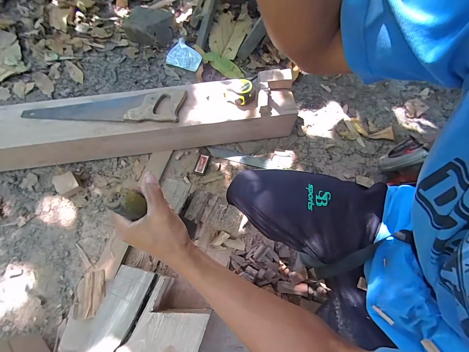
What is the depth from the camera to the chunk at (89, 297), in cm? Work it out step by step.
Opposite edges: (91, 270), (88, 319)
Real span parallel to the image plane ≈ 10.7 cm
Span in the image = √((91 − 88)² + (319 − 270)²) = 49 px
Focal length ≈ 240 px
Depth = focal length × real span ÷ span in the image = 240 × 10.7 ÷ 49 = 52.4 cm
